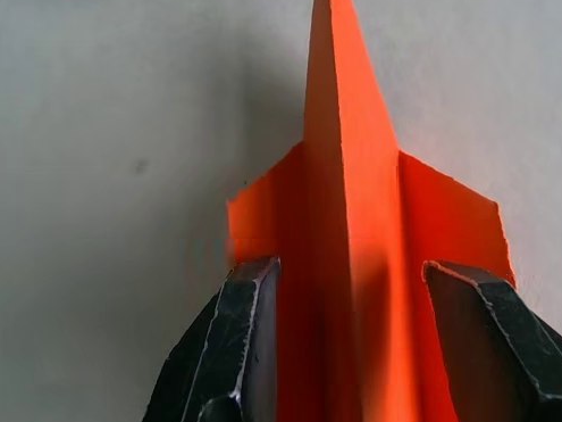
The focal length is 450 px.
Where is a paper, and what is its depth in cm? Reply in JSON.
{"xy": [353, 214], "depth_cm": 9.5}
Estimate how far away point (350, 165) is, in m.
0.10
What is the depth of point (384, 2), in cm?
16.5
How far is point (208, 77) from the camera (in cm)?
15.7
